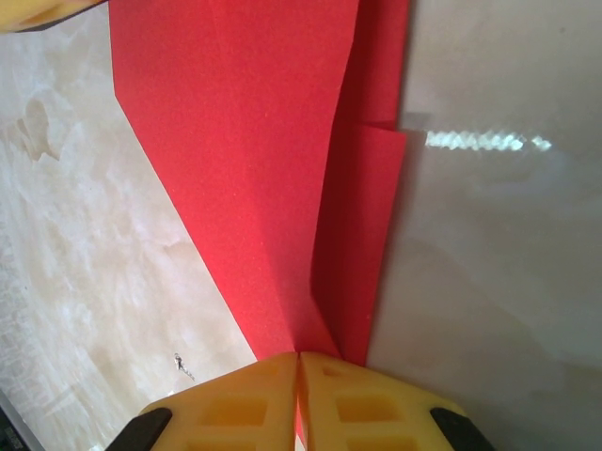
Checking the paper at pixel column 255, row 141 against point column 165, row 350, the farther from the camera turns out to be point column 165, row 350.
The distance between the lens and point column 448, row 269 is 6.4 cm.
The z-distance from the camera to point column 202, row 116 is 9.2 cm.
Point column 157, row 180 lies at roughly 11.3 cm from the camera.
